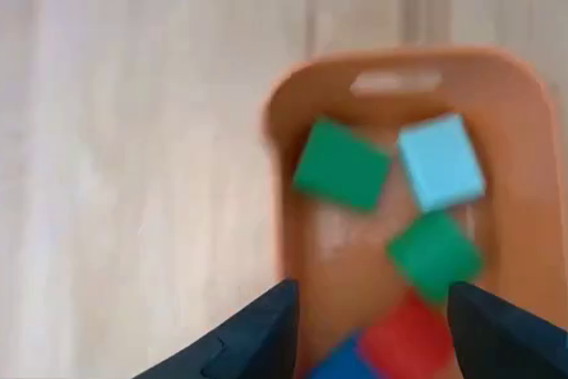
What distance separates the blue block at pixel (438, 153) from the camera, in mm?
around 177 mm
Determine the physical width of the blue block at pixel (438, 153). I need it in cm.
around 3.0 cm
